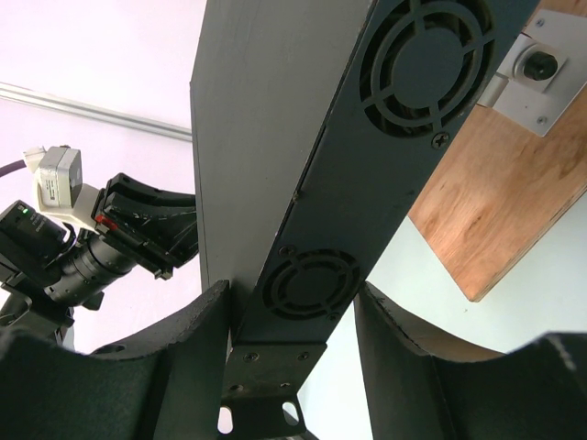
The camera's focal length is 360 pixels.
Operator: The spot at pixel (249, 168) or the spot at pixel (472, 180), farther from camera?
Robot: The spot at pixel (472, 180)
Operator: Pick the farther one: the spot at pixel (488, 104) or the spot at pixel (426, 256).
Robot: The spot at pixel (426, 256)
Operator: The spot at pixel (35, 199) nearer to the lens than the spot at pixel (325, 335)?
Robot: No
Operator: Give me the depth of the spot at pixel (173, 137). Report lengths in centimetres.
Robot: 101.7 cm
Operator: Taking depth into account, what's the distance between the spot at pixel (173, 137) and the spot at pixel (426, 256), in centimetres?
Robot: 81.0 cm
